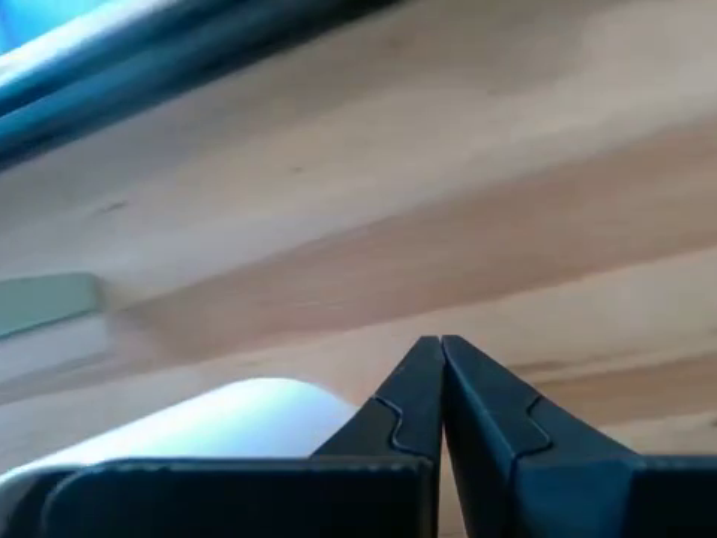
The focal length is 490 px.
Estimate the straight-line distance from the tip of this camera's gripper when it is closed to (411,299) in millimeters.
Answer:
44

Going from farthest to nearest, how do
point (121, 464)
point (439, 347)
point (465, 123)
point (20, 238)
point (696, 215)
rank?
point (20, 238)
point (465, 123)
point (696, 215)
point (439, 347)
point (121, 464)

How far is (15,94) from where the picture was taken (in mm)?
187

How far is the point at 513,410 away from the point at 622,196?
8.7cm

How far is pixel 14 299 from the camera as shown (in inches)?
8.44

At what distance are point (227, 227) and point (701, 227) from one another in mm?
146

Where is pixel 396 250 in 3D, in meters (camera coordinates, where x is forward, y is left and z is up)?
(0.151, -0.012, 0.006)

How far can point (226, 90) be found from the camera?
172 millimetres

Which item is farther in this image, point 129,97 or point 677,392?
point 129,97

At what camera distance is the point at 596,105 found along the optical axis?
12.8cm

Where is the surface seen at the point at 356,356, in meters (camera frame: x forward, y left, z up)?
(0.158, 0.000, -0.028)

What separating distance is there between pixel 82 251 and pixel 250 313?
0.08m

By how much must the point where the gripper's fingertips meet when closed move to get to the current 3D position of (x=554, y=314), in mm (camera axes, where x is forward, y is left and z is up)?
(27, -36, 6)

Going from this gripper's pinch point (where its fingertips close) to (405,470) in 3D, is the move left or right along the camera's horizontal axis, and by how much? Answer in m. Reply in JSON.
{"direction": "left", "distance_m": 0.017}

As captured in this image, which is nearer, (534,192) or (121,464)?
(121,464)

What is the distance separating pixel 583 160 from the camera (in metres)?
0.13

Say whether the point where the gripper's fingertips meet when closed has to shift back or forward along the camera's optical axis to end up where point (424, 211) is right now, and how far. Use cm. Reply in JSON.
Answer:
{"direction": "forward", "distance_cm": 4.0}

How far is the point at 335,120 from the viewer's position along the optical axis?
0.16m

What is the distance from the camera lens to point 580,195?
0.13 m

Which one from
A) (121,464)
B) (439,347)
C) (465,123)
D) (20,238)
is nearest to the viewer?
(121,464)

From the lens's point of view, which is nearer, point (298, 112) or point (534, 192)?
point (534, 192)

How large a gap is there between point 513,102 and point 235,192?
0.317 ft

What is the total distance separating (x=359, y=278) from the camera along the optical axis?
0.16m

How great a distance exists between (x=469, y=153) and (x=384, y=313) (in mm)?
56

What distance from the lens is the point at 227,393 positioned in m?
0.17

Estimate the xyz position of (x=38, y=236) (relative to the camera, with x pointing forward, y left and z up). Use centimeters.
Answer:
(20.8, 13.0, 1.3)

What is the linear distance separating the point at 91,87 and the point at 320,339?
0.12 m
